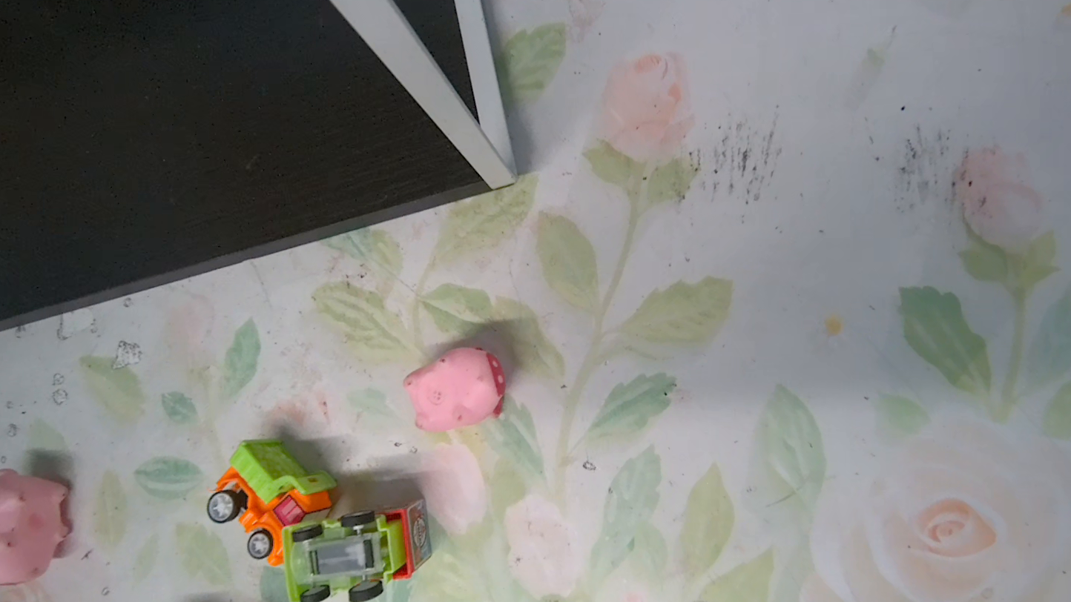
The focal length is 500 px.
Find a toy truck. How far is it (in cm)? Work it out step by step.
Pixel: (270, 491)
Endpoints: (226, 472), (300, 522)
Apparent span = √((300 - 226)² + (522 - 472)²) = 89 px
Real span ≈ 4.1 cm
Distance from the camera = focal length × real span / apparent span = 500 × 4.1 / 89 = 23.0 cm
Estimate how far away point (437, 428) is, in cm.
21.9
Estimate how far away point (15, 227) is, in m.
0.257
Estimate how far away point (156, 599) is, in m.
0.248
